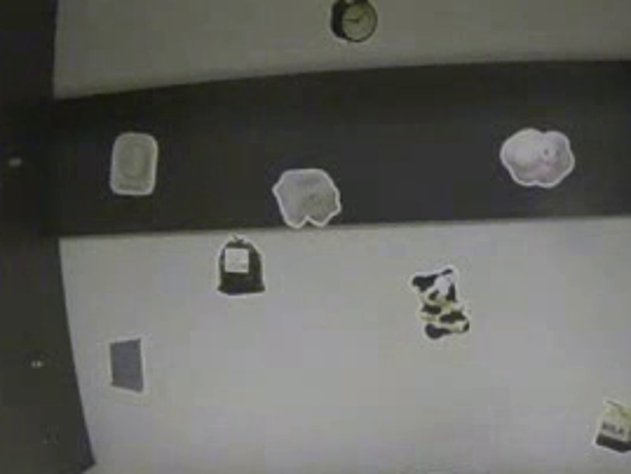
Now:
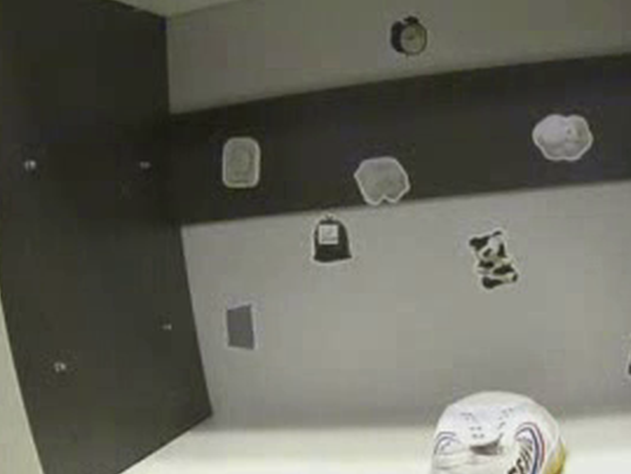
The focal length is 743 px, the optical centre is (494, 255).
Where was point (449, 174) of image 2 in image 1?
[391, 195]
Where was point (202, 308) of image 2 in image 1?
[82, 339]
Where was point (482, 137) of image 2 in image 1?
[435, 151]
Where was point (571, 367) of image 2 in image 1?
[526, 433]
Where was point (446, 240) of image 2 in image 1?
[384, 276]
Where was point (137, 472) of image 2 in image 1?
out of view
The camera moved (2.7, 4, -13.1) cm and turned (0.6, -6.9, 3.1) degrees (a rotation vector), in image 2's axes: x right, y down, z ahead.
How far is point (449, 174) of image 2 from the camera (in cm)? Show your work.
Match in image 1: (391, 195)
Lens distortion: too large to triangulate
Depth ≈ 65.7 cm
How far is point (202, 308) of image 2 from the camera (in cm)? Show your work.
Match in image 1: (82, 339)
Lens distortion: too large to triangulate
Depth ≈ 69.2 cm
